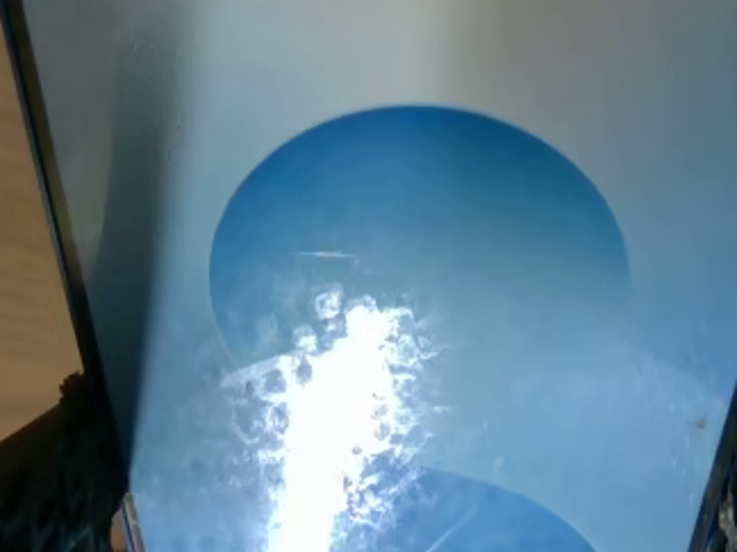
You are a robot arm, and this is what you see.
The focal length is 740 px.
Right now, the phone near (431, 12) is 0.057 m from the gripper tips.
